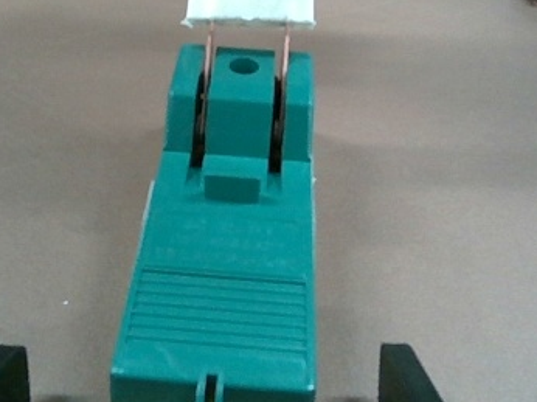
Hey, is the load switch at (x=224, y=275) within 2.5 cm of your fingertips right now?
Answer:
no
